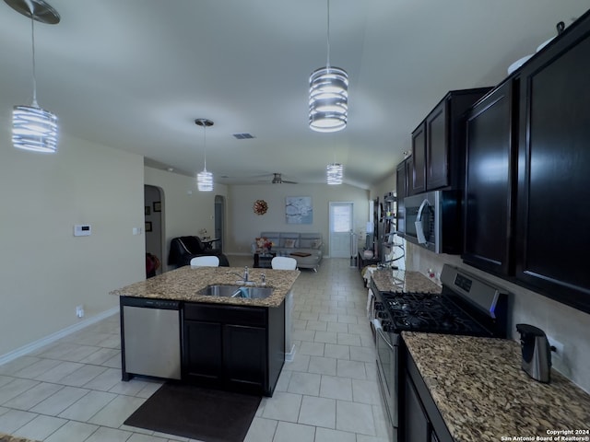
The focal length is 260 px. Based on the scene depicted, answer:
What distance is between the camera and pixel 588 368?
1.02m

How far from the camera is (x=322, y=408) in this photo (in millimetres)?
2182

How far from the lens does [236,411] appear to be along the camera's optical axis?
7.04 feet

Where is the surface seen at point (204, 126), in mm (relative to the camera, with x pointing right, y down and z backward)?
(-1089, -1133, -3146)

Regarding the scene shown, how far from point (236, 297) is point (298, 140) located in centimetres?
239

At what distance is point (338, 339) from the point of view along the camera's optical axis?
11.1 ft

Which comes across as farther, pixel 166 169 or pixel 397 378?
pixel 166 169

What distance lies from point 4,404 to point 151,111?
2.89 meters

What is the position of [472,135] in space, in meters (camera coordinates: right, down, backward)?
(1.01, -0.48, -1.49)

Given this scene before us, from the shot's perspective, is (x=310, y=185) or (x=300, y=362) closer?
(x=300, y=362)

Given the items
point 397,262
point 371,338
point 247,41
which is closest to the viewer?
point 247,41

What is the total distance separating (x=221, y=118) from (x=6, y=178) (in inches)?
94.5

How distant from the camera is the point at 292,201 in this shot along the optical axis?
366 inches

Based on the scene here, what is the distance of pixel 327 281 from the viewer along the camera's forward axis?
6.20 m

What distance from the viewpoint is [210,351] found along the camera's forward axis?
234 centimetres

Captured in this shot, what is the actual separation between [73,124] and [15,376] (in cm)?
270

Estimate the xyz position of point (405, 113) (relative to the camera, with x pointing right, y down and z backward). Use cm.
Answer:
(101, -99, -241)

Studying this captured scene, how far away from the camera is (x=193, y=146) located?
13.5 feet

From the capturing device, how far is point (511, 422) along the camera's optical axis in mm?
881

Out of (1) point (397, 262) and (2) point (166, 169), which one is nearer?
(1) point (397, 262)

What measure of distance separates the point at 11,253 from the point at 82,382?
164cm

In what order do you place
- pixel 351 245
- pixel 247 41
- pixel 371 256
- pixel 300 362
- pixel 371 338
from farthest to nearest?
pixel 351 245 > pixel 371 256 > pixel 371 338 > pixel 300 362 > pixel 247 41

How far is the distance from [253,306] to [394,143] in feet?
8.50
